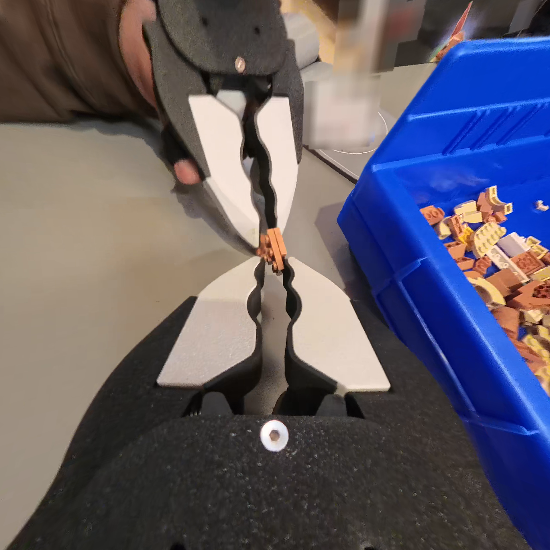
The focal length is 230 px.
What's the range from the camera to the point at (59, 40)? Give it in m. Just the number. 0.170
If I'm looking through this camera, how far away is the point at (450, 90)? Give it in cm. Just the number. 10.6
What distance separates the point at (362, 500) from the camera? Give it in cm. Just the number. 4.2
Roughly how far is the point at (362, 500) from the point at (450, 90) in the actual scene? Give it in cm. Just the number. 15.6
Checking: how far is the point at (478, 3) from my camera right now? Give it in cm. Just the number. 30.0
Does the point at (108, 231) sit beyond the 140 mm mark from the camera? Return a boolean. True
